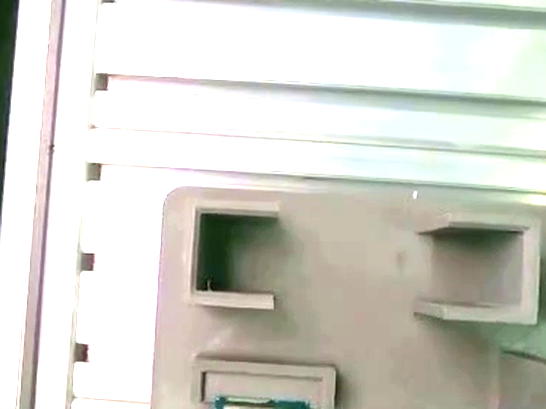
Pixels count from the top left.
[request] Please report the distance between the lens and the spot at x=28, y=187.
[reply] ~250 mm
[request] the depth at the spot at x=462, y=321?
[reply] ~247 mm
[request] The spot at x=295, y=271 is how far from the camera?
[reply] ~246 mm
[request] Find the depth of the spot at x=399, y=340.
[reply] ~245 mm
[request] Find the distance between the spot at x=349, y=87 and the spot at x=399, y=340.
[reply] ~111 mm
